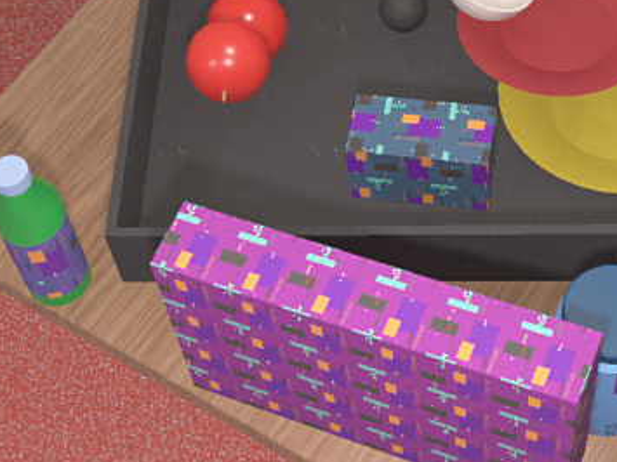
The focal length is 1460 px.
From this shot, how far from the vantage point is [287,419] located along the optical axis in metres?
1.20

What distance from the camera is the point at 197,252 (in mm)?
1056

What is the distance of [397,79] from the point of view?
1.37 metres

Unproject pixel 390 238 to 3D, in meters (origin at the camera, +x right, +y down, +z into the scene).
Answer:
(0.067, 0.006, 1.199)

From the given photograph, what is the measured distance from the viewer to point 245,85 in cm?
129.3

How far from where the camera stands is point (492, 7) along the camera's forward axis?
1.35 m

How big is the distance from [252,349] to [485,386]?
19.8 cm

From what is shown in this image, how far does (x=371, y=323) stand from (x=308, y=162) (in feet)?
1.14

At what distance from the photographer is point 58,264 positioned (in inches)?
48.32

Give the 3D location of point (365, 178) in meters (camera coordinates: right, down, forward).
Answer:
(0.050, -0.046, 1.274)

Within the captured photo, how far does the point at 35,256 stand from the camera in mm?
1207

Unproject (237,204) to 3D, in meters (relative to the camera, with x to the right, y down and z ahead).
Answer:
(-0.064, -0.024, 1.312)

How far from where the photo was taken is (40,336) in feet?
6.96

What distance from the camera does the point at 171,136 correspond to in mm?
1361
